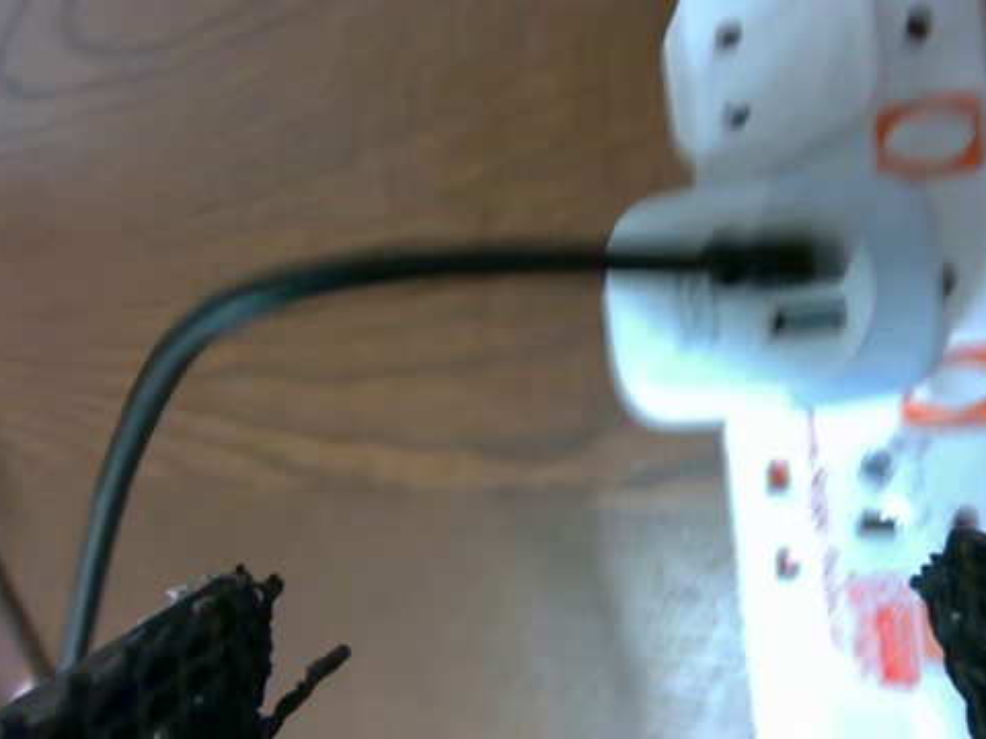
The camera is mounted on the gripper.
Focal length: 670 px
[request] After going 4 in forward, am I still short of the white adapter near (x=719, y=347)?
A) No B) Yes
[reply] A) No
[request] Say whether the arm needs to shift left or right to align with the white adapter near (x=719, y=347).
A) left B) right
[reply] B) right
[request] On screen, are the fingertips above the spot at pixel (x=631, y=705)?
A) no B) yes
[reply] B) yes
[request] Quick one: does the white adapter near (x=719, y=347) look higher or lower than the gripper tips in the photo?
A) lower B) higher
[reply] B) higher
